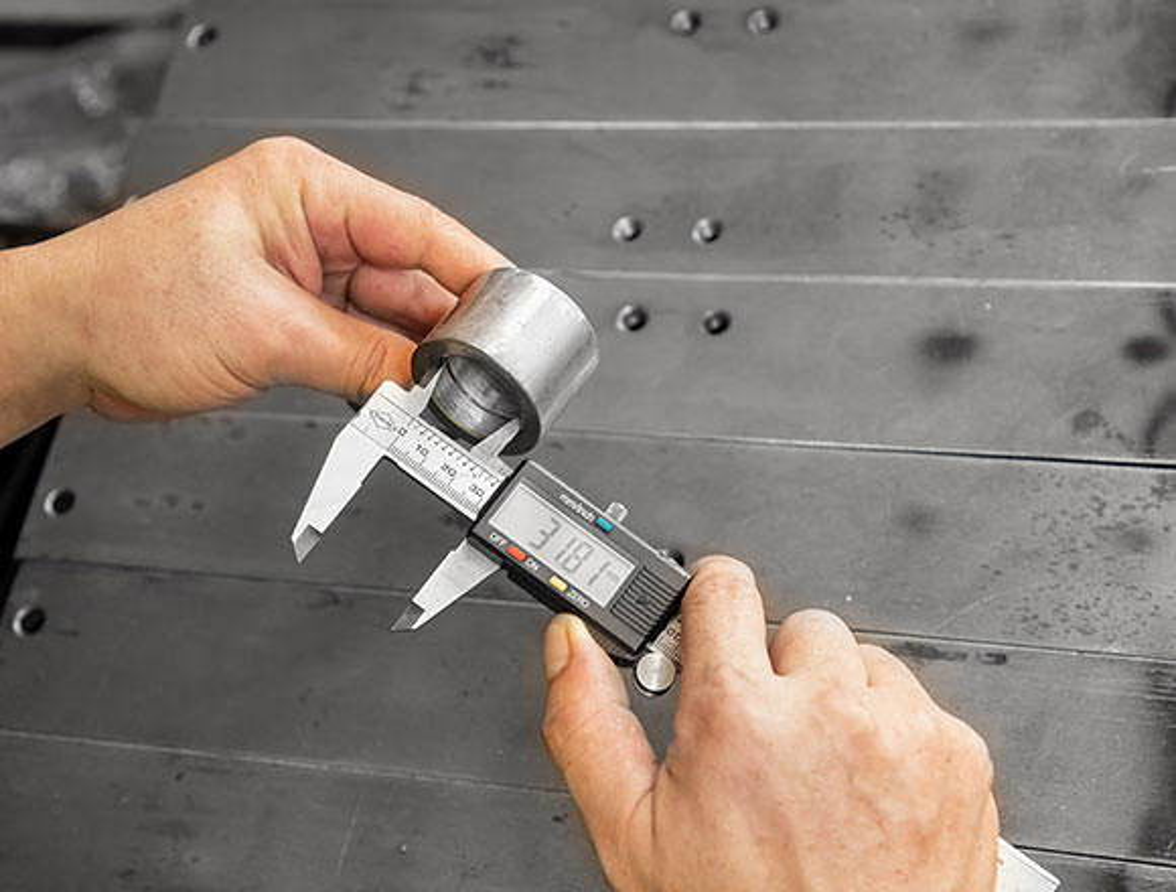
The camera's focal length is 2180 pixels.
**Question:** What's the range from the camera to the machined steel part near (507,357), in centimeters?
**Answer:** It's roughly 55.7cm from the lens.

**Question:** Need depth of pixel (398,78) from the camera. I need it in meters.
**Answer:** The depth is 0.742m.

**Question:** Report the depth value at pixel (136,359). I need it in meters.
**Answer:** Pixel (136,359) sits about 0.608m away.

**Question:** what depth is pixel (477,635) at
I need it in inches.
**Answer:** The depth is 24.5in.

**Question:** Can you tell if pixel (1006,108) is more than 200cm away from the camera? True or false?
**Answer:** False

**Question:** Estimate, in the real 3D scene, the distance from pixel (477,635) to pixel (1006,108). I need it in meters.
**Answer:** Approximately 0.233m.

